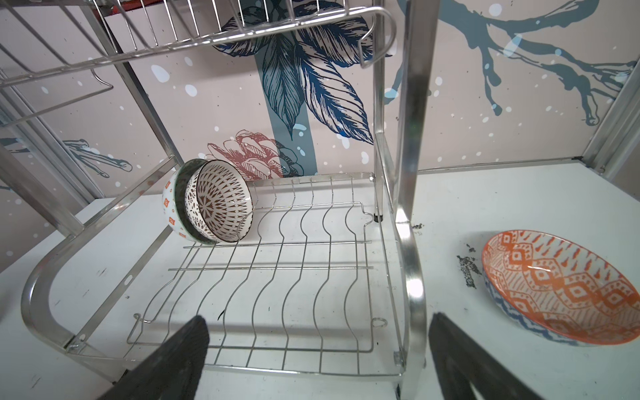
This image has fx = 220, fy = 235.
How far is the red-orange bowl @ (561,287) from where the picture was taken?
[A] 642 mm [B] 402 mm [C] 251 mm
[C] 251 mm
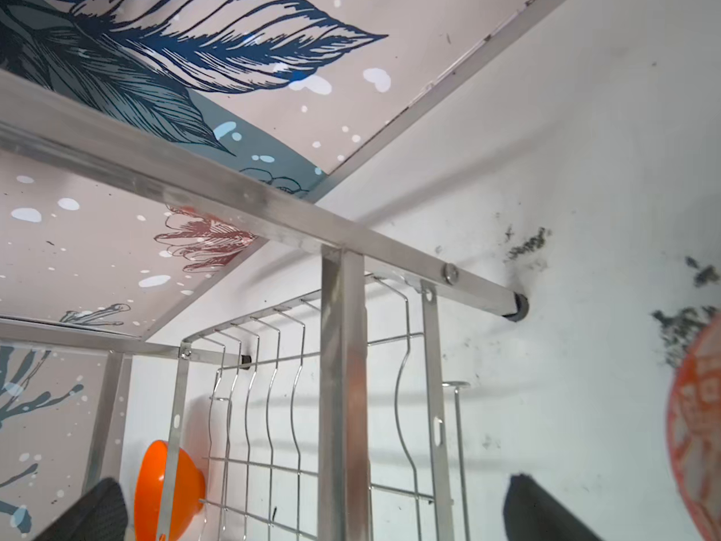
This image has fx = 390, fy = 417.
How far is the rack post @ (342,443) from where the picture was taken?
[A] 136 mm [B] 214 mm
[A] 136 mm
